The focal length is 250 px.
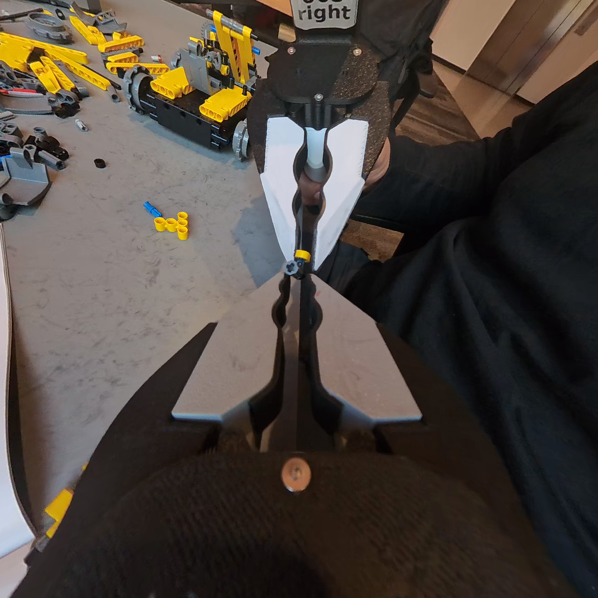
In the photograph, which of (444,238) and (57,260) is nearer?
(57,260)

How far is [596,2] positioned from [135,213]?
5852 mm

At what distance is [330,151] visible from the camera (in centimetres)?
15.6

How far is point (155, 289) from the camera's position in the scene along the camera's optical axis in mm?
173

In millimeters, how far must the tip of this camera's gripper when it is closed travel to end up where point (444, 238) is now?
158

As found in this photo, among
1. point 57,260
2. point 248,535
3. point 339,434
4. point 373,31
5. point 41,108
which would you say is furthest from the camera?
point 373,31

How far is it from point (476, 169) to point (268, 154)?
285mm

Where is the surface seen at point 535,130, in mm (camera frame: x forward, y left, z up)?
(249, -234, 167)

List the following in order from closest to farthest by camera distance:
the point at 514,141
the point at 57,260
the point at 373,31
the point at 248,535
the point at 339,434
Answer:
the point at 248,535
the point at 339,434
the point at 57,260
the point at 514,141
the point at 373,31

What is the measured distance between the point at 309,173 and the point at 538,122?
0.240 metres

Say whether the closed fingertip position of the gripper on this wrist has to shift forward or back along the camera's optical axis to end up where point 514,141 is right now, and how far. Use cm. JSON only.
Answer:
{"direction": "forward", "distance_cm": 12.1}

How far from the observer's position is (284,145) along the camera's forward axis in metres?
0.159

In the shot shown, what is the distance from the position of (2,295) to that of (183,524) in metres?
0.184

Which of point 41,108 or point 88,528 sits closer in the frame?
point 88,528

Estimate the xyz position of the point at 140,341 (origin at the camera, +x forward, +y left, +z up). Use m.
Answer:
(0.153, 0.097, -0.026)

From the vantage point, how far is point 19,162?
17.6 centimetres

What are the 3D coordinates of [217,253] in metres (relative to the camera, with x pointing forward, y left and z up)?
(0.205, 0.067, 0.037)

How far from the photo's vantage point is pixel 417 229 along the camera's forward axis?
0.389 metres

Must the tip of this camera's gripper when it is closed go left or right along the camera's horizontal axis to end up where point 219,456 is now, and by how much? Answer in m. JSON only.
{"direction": "left", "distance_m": 0.016}

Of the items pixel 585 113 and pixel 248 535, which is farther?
pixel 585 113

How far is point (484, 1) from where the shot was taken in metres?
3.457

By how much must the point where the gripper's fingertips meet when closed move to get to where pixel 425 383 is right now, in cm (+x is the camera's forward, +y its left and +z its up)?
(-8.0, -3.7, -3.9)

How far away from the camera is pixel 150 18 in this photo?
15.46 inches

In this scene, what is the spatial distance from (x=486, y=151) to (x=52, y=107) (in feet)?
1.496

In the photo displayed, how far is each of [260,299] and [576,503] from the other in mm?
176

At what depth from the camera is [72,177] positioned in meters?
0.199

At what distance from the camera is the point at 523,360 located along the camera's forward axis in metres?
0.147
